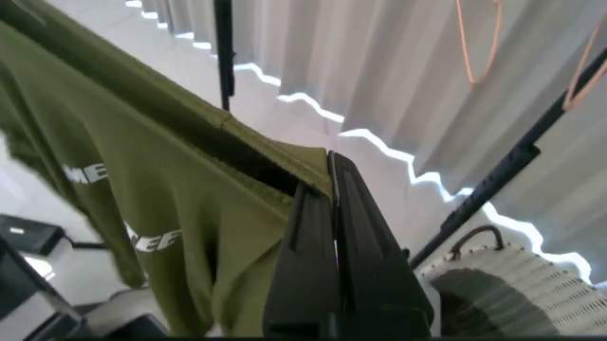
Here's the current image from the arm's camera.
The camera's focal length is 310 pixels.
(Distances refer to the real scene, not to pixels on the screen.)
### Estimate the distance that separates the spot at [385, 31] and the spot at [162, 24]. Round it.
approximately 152 cm

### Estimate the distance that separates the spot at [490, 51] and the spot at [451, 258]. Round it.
approximately 73 cm

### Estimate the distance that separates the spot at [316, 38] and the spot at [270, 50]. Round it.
approximately 32 cm

